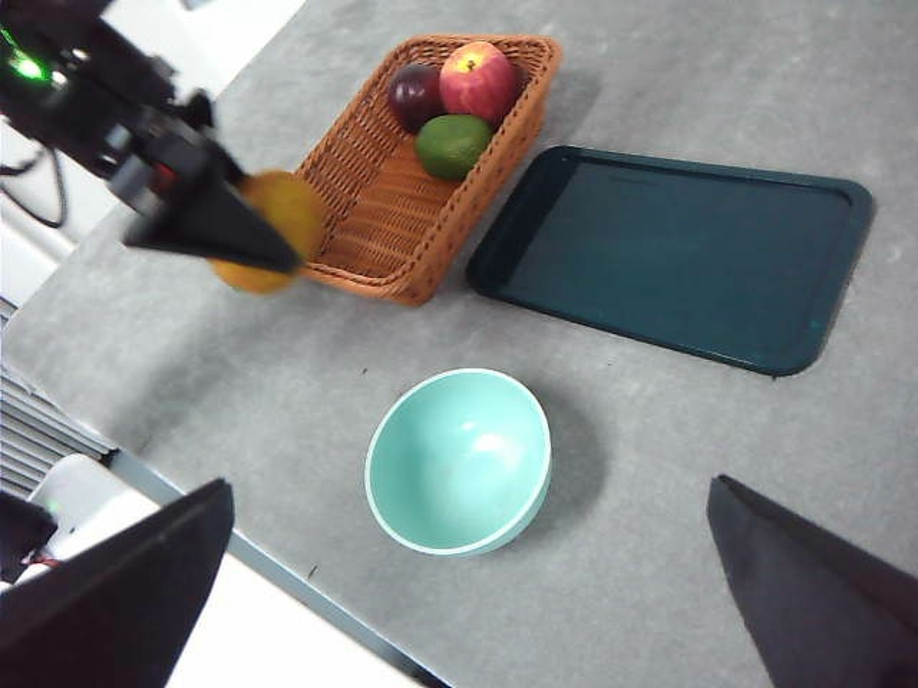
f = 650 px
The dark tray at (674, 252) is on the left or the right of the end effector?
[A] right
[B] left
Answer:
[A]
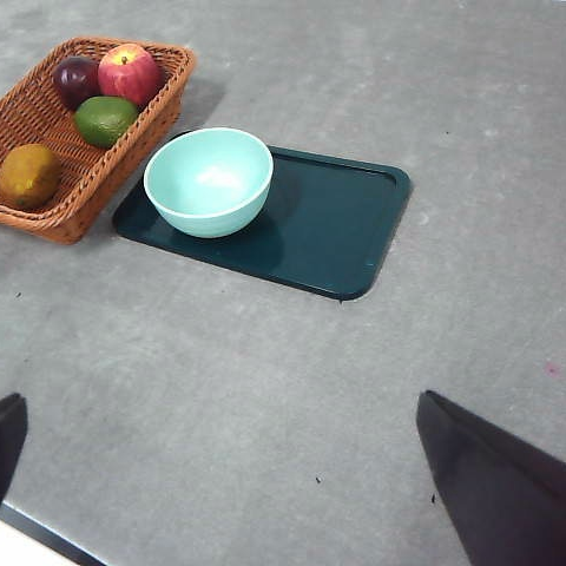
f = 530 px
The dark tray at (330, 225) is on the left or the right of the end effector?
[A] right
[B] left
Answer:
[A]
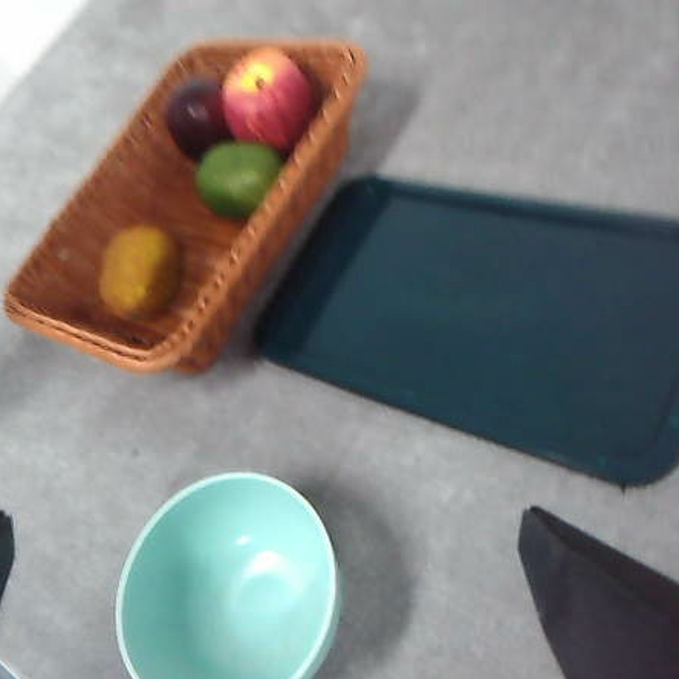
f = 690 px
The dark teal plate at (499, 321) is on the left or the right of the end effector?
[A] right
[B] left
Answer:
[A]
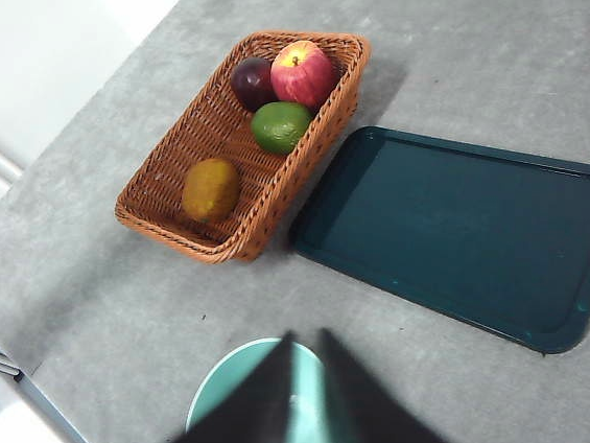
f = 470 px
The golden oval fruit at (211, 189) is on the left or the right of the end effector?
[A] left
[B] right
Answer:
[A]
